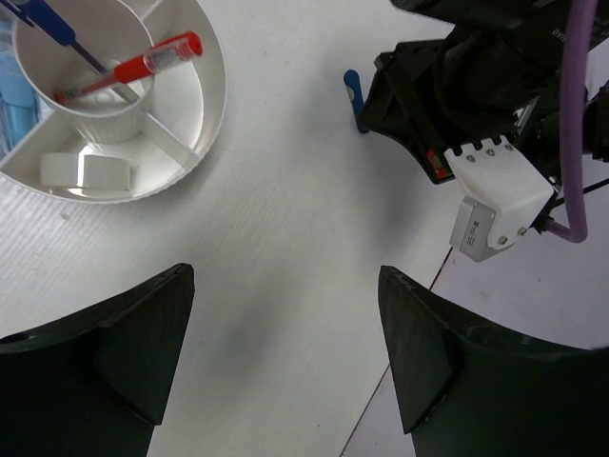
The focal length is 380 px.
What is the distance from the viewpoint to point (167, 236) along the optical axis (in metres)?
0.315

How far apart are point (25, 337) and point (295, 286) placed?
29.7 centimetres

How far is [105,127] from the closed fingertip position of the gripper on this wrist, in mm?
143

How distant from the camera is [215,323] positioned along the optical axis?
338mm

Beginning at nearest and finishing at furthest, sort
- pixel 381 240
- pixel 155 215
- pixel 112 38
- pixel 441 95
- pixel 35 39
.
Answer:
pixel 35 39 → pixel 112 38 → pixel 441 95 → pixel 155 215 → pixel 381 240

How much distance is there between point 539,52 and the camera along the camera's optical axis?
0.189 meters

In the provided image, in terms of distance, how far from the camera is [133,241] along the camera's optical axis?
305 mm

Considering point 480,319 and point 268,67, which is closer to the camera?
point 480,319

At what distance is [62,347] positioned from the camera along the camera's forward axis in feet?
0.224

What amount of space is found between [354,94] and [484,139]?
0.161 m

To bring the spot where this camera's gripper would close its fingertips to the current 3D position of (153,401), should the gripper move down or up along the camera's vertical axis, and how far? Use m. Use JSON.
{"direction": "down", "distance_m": 0.034}

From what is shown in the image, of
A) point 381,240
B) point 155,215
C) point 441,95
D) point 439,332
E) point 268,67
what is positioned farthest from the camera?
point 381,240

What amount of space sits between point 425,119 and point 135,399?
8.96 inches

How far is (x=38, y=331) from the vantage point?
8.1 cm

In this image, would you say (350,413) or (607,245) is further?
(607,245)

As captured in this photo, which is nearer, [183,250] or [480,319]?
[480,319]

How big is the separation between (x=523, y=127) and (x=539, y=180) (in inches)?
11.86

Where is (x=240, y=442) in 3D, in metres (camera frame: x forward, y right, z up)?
(0.356, -0.055, -0.202)

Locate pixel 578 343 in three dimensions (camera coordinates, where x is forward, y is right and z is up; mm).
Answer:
(567, 431, -170)

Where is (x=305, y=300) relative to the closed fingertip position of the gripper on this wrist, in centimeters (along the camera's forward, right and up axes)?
(22.3, 1.4, -5.1)

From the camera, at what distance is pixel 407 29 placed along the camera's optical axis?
0.396 meters

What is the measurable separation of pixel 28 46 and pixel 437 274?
419mm

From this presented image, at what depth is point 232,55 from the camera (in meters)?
0.325

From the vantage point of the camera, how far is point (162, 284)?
0.384 feet

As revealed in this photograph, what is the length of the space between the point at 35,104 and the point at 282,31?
21.1 cm

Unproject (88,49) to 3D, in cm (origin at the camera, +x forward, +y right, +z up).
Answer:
(21.5, -12.2, 10.6)

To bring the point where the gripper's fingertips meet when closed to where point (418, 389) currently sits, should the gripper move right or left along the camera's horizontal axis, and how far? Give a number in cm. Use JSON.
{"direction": "right", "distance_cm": 3.7}
